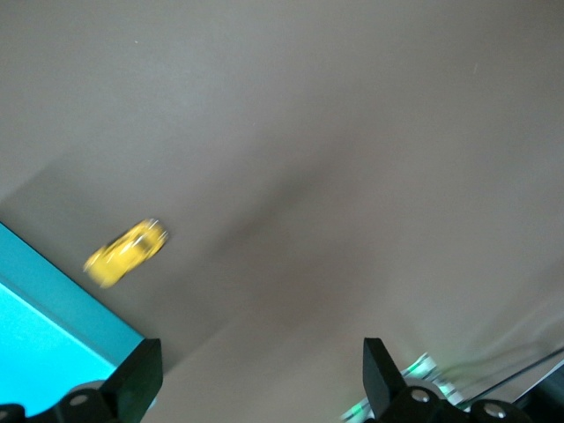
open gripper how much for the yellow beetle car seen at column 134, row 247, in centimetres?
4.6 centimetres
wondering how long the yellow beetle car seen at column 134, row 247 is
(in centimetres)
12.5 centimetres
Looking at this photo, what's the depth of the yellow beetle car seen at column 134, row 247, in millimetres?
465 millimetres
